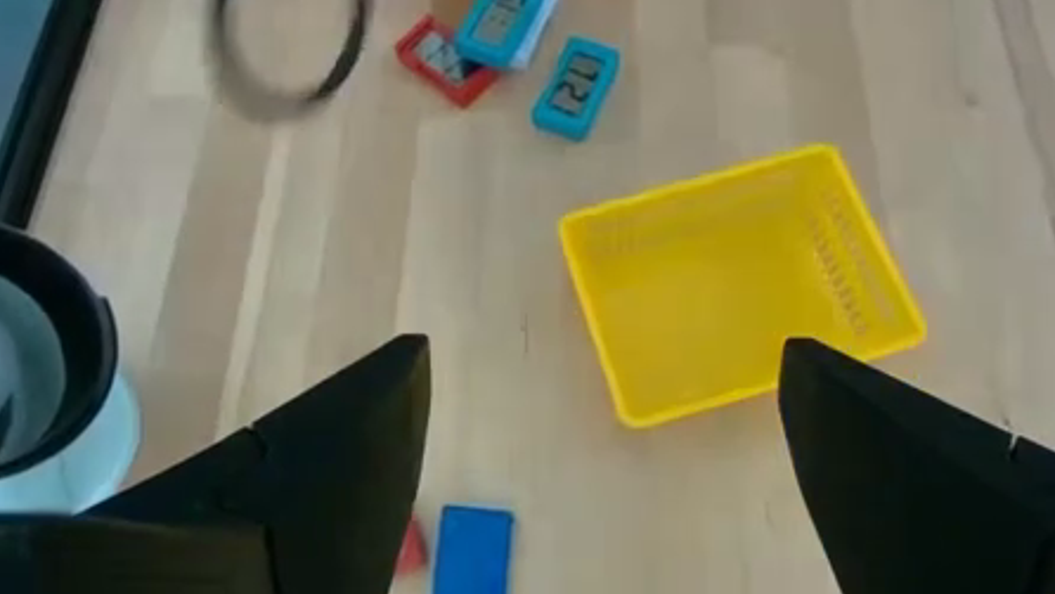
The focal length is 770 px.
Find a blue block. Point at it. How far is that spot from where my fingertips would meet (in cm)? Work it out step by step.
Where the fingertips would meet: at (603, 368), depth ≈ 11.0 cm
Blue block: at (469, 578), depth ≈ 36.4 cm
Ahead = object depth - fingertip depth = 36.4 - 11.0 = 25.4 cm
Right of the fingertips ≈ -4.0 cm
Down from the fingertips ≈ 14.5 cm
Straight-line distance = √(ahead² + right² + down²) = √(25.4² + (-4.0)² + 14.5²) = 29.5 cm
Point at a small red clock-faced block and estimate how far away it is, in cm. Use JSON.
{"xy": [460, 76], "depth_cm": 48.8}
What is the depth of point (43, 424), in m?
0.314
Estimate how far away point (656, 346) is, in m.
0.422
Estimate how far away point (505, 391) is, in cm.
41.6
